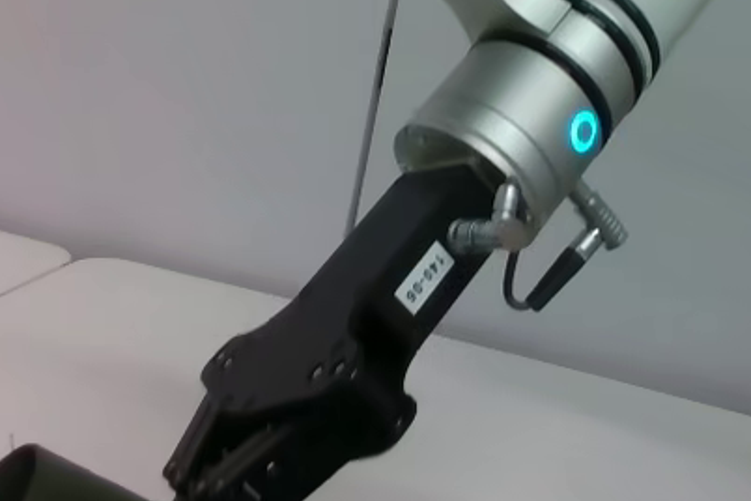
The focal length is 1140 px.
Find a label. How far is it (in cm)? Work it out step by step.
Pixel: (419, 285)
Edges: (404, 304), (446, 252)
Size in pixels = √((446 - 404)² + (304 - 252)²) = 67 px
Actual size ≈ 2.4 cm
Depth = focal length × actual size / size in pixels = 1140 × 2.4 / 67 = 40.8 cm
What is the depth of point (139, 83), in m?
0.805
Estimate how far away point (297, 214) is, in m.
0.802
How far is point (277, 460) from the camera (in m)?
0.359
